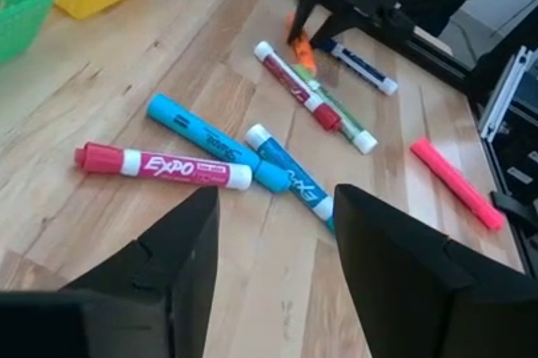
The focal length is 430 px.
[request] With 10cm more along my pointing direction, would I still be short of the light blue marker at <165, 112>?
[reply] Yes.
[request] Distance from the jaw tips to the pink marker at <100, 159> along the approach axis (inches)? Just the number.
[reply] 5.8
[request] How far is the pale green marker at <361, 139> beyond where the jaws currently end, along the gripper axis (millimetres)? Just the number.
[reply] 305
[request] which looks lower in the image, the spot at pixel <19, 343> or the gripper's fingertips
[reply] The spot at pixel <19, 343>.
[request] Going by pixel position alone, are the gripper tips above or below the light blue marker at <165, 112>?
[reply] Below.
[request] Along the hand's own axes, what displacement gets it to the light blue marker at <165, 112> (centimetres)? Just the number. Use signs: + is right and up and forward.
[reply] (-6.7, -4.1, 21.1)
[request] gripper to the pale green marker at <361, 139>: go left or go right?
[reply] right
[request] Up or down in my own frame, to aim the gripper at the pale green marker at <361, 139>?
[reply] down
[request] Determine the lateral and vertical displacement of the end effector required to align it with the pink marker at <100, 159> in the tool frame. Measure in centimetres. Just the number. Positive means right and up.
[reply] (-9.8, -5.2)
